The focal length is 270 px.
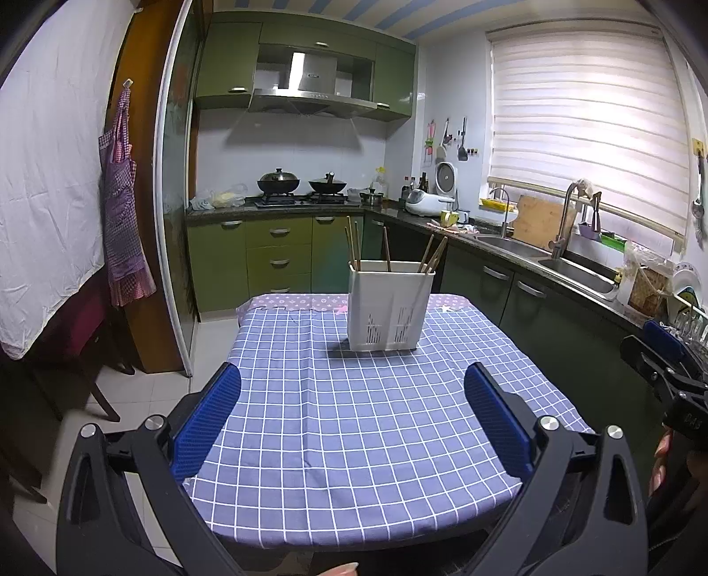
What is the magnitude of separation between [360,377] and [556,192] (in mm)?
1542

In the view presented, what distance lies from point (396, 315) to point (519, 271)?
72.0cm

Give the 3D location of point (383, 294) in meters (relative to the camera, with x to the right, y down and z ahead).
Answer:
(0.053, 0.007, 0.454)

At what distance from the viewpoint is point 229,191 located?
1.869 m

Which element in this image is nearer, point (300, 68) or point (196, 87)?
point (196, 87)

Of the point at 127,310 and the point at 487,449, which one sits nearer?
the point at 487,449

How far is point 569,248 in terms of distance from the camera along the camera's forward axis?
111.6 centimetres

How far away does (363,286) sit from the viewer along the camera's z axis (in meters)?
0.442

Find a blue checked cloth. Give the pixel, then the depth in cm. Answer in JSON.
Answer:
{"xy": [354, 420], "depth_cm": 34.9}

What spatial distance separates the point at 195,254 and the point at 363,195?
137.8 cm

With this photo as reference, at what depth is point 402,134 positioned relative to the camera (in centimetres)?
214.2

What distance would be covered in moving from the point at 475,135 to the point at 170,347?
7.748 ft

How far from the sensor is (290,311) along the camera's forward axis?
625mm

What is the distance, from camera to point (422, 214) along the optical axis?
173.7 cm

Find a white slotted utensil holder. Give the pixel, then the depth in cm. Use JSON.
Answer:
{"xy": [390, 305], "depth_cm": 46.6}

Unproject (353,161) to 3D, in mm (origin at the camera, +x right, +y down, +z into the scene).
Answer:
(13, -1198, 2335)

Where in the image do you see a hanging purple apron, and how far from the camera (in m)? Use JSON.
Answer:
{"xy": [124, 212], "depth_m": 0.822}

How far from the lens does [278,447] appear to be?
0.293 metres

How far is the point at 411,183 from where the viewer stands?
7.009ft

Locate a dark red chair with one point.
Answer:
[84,336]

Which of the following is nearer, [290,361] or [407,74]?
[290,361]
